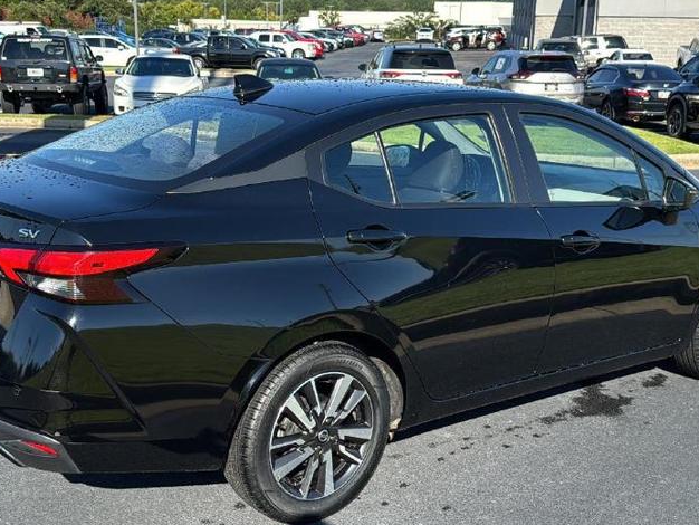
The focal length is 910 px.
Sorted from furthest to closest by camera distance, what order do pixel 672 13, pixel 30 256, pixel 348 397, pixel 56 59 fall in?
pixel 672 13 > pixel 56 59 > pixel 348 397 > pixel 30 256

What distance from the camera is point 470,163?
4.15 m

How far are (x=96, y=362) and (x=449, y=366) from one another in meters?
1.57

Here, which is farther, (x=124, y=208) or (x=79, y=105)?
(x=79, y=105)

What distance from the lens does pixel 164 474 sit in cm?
397

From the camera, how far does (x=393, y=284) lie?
11.8ft

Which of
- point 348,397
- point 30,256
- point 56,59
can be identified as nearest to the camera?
point 30,256

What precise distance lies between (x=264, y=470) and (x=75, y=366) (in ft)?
2.76

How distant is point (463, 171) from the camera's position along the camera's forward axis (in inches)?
162

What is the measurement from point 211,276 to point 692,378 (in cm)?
341

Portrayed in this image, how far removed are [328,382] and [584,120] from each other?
1996 mm

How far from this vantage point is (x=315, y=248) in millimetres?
3430

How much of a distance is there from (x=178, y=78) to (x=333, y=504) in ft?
53.3

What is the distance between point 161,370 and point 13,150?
11806 millimetres

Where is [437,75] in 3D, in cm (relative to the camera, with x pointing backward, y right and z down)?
(-1814, 174, -372)

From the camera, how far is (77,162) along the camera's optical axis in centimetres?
385

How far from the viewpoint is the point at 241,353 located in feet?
10.6

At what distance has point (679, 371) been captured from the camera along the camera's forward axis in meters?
5.45

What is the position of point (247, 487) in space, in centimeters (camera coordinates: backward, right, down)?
(-342, -39, 85)

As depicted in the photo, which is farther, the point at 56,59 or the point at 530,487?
the point at 56,59

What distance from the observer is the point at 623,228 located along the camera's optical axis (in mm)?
4524

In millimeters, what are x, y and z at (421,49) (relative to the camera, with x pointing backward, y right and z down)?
(-18801, 1485, -4387)
